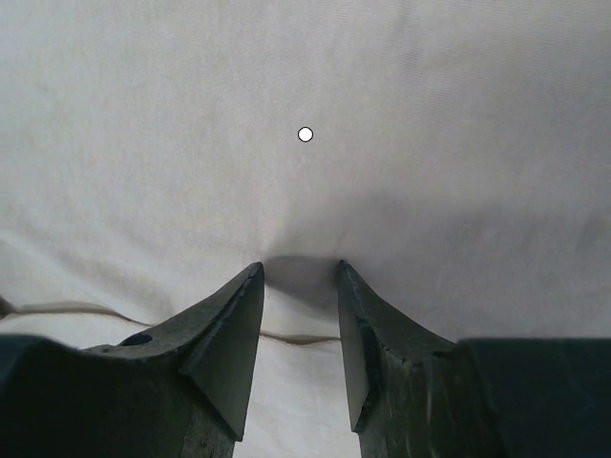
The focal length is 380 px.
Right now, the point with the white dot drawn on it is 5.4 cm from the gripper tips.
